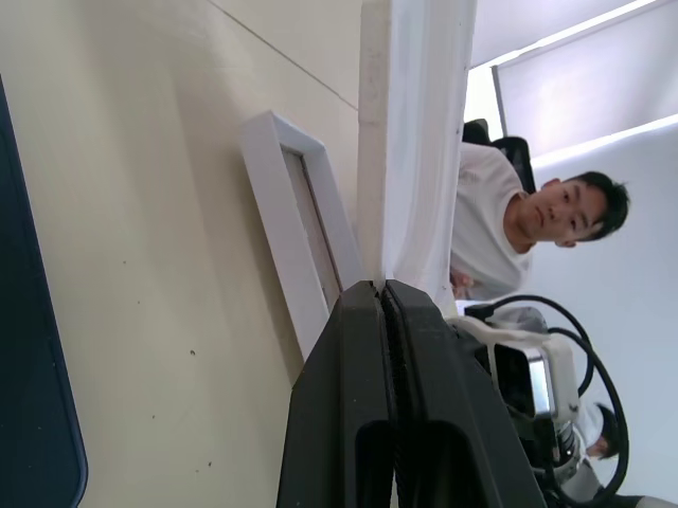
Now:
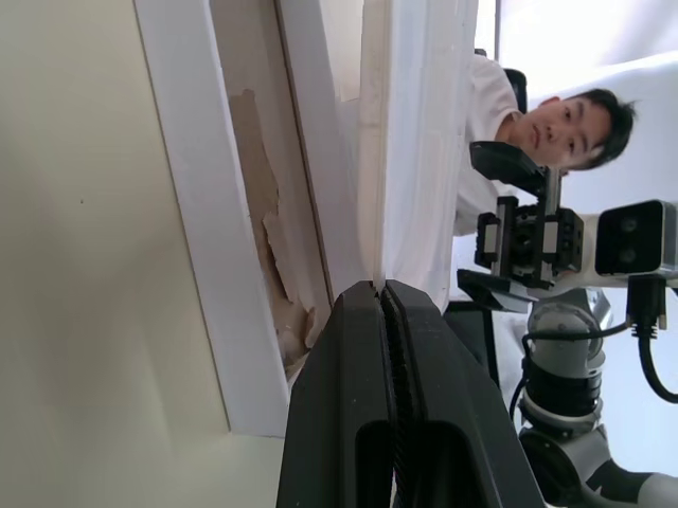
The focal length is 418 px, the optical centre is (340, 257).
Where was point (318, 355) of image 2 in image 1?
on the gripper
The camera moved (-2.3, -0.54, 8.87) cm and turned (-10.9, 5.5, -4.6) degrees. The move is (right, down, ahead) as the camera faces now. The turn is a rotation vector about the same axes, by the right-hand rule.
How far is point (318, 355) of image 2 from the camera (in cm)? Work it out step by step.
Same point in image 1: it moves with the camera, so can't triangulate
Depth by eye ≈ 7.1 cm
